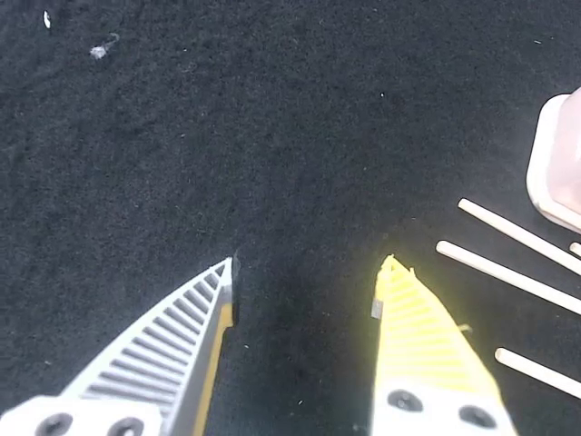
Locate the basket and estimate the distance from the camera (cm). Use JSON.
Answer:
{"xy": [558, 154], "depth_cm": 18.3}

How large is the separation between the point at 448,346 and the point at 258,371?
3.25 inches

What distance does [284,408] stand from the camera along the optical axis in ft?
0.503

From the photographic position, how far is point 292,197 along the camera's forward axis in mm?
180

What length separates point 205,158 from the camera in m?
0.179

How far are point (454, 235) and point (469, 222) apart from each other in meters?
0.011

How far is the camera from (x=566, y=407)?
169 mm

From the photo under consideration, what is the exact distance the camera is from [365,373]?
162 mm

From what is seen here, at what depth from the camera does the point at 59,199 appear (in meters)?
0.163

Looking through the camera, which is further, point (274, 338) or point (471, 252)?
point (471, 252)

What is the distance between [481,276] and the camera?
182mm

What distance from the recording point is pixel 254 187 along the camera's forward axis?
17.9 cm

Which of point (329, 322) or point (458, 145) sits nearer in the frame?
point (329, 322)

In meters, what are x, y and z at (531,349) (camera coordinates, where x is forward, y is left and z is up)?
(0.175, -0.106, -0.058)

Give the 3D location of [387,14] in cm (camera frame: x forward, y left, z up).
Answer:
(22.3, -5.8, 10.6)

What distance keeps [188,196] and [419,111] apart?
4.78 inches

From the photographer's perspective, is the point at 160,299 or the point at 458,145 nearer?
the point at 160,299

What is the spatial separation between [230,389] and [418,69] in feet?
0.581
